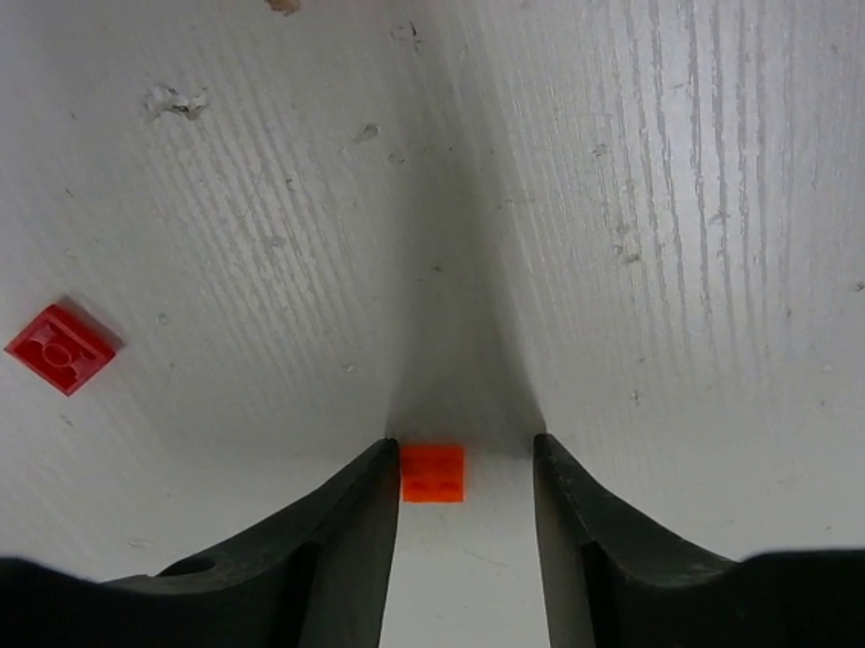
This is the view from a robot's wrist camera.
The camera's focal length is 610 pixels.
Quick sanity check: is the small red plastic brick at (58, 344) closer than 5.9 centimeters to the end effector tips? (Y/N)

N.

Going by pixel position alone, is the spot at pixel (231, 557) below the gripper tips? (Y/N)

Y.

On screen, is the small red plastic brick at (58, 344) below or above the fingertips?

Above.

